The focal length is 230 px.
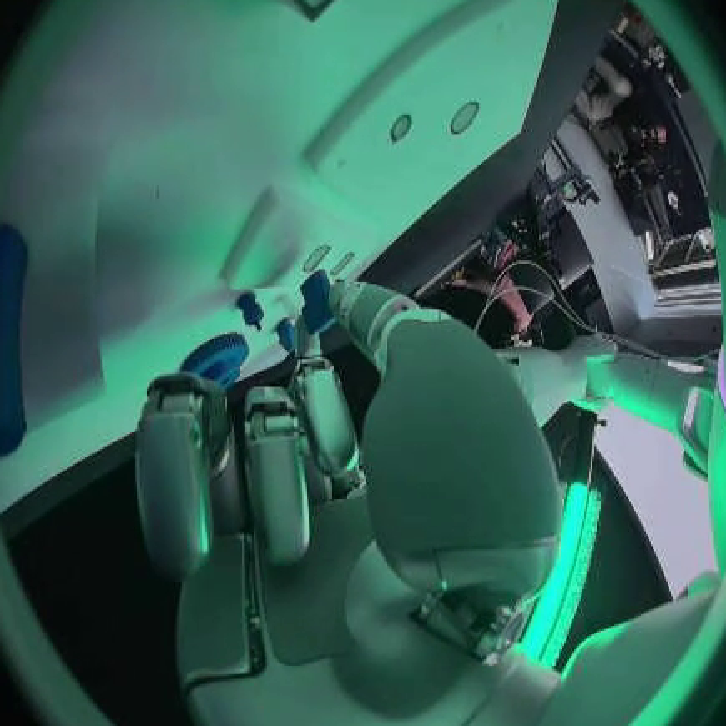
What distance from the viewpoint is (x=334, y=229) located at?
131 millimetres

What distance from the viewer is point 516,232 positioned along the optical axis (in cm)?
45.8

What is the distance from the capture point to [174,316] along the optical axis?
0.10 metres

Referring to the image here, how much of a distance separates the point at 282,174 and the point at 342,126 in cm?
2.9

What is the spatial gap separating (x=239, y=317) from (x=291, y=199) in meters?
0.09

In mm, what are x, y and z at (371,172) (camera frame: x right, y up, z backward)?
(4, 81, -104)

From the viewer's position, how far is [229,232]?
0.09 meters

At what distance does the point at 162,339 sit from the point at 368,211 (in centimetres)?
14.3

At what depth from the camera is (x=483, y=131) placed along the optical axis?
116mm

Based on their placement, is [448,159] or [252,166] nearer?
[252,166]

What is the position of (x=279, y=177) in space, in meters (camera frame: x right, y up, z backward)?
(-0.035, 0.062, -0.079)

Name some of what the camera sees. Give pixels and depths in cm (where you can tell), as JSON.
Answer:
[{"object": "board", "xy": [172, 167]}, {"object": "small blue peg", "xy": [247, 307], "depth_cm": 13.6}]

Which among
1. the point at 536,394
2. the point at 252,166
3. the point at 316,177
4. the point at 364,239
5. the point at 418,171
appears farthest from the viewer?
the point at 536,394

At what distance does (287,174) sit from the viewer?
0.263ft

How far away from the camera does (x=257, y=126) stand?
0.06 m

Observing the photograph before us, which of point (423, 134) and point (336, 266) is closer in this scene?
point (423, 134)

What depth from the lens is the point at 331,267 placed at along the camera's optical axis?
17.2 centimetres

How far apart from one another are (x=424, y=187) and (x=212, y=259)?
0.495 ft
